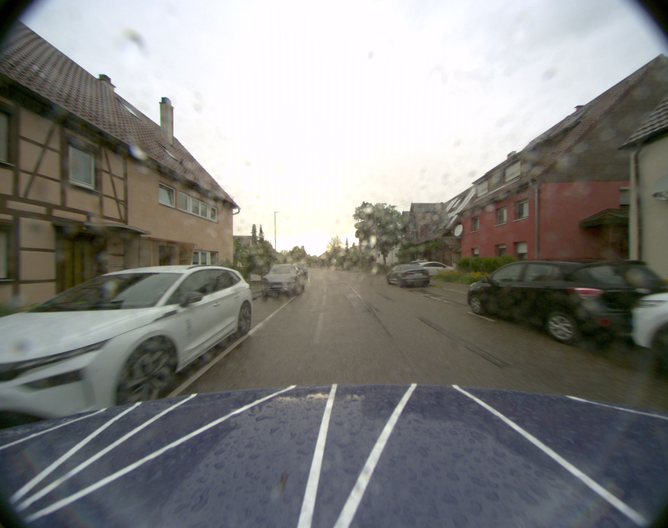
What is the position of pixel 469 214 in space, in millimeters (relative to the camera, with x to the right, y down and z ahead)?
(10770, -4159, 18769)

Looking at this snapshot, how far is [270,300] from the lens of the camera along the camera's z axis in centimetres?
1140

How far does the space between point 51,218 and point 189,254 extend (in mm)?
4919

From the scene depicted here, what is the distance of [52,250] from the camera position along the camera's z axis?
6423 mm

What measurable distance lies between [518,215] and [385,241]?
2232cm

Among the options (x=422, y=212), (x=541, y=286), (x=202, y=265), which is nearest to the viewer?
(x=541, y=286)

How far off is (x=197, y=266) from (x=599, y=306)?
1483 centimetres

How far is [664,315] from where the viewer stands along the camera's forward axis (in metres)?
2.74

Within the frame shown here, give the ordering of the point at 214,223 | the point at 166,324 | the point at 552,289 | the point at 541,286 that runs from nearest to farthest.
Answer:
the point at 166,324, the point at 552,289, the point at 541,286, the point at 214,223

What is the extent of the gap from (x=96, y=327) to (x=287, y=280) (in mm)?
9061

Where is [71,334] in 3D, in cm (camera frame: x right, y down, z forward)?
(-269, 68, 238)

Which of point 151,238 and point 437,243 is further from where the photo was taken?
point 437,243

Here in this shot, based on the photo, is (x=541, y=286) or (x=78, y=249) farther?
(x=78, y=249)

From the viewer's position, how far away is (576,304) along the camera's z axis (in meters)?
3.76

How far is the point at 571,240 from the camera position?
11.7 m

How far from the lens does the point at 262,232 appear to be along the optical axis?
2916 inches

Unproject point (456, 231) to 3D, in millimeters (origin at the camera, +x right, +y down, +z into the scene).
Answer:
(10475, -3043, 20233)

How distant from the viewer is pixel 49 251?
6354 mm

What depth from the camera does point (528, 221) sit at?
1272 centimetres

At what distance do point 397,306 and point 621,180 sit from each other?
1332 centimetres

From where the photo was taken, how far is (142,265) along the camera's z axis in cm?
922

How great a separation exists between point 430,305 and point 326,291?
6.74 m

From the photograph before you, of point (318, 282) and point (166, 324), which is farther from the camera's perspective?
point (318, 282)
